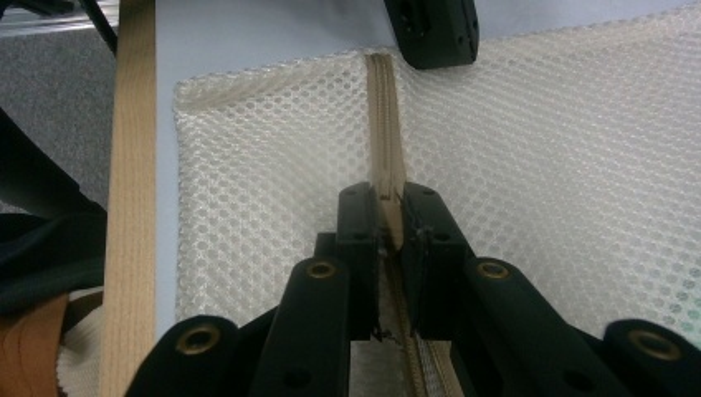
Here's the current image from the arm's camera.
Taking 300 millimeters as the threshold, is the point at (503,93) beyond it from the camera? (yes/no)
no
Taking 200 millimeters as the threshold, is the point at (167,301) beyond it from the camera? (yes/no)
no
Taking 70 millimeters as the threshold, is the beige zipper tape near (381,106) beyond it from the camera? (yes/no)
yes
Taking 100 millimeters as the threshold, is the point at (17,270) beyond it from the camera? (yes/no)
yes
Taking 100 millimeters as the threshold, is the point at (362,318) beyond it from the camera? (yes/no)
no
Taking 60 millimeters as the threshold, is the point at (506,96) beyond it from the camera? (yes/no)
yes
